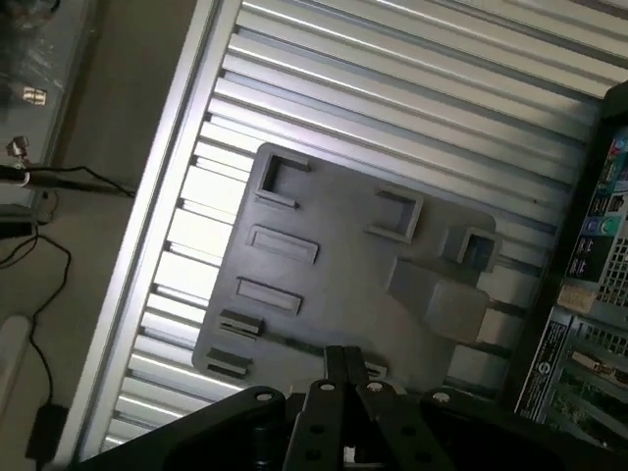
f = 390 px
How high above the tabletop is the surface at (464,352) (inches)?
0.0
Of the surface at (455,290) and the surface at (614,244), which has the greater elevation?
surface at (455,290)
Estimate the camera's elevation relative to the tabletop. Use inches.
13.5
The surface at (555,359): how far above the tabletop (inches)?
0.8
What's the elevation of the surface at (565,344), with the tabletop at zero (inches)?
0.9
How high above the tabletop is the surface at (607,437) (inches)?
3.5
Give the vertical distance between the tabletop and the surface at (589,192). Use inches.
0.8
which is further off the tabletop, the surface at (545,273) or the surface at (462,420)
surface at (462,420)
